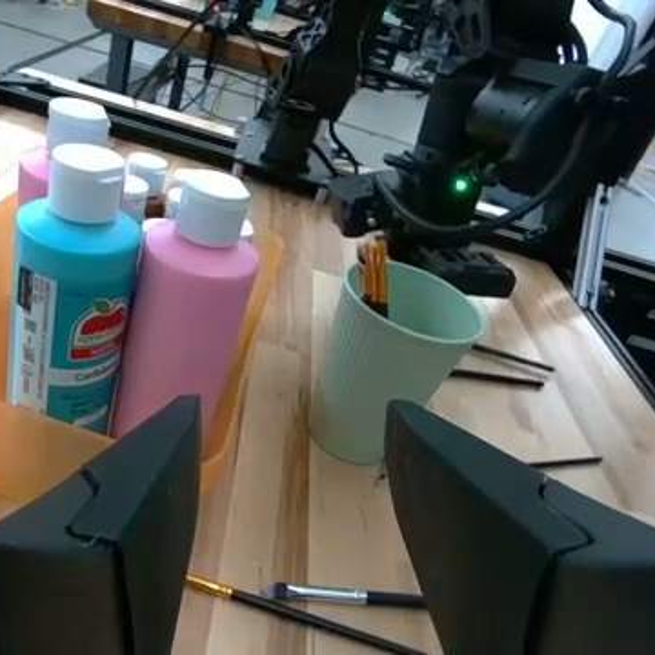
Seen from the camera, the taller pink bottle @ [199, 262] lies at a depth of 22.9 cm.
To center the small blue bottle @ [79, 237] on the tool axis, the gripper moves 7.2 cm to the left and 1.4 cm up.
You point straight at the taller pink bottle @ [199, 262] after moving 2.7 cm to the left and 0.3 cm up.
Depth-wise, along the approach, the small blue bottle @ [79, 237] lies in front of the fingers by 12.4 cm.
